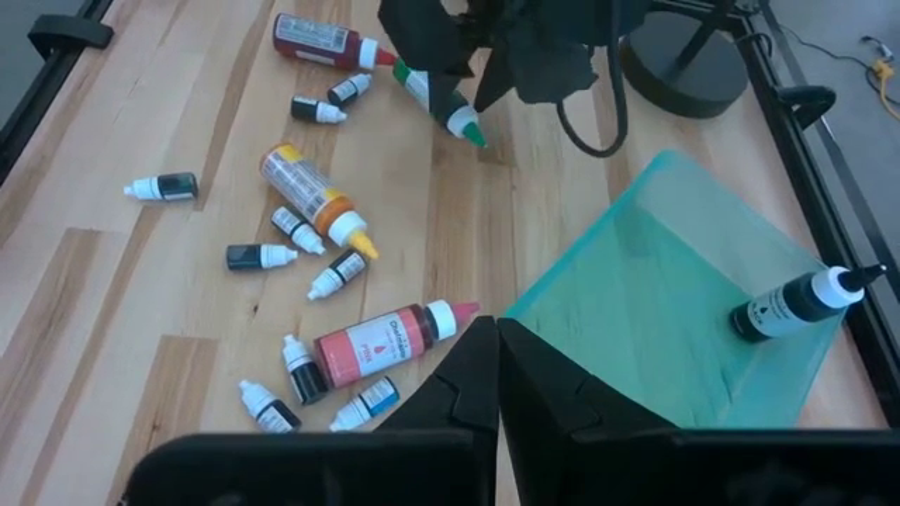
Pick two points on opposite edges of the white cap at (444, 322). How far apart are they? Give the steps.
Physical span: about 2.6 cm
Endpoints: (437, 302), (449, 336)
Span in the image = sqrt((449 - 437)^2 + (336 - 302)^2) = 36 px
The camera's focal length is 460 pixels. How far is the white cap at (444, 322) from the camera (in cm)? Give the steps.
Distance = focal length * physical span / span in the image = 460 * 2.6 / 36 = 33.2 cm
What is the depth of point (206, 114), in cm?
39.9
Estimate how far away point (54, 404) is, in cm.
28.3
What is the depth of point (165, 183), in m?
0.34
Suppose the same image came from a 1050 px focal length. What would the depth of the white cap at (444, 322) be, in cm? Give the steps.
Distance = focal length * physical span / span in the image = 1050 * 2.6 / 36 = 75.8 cm
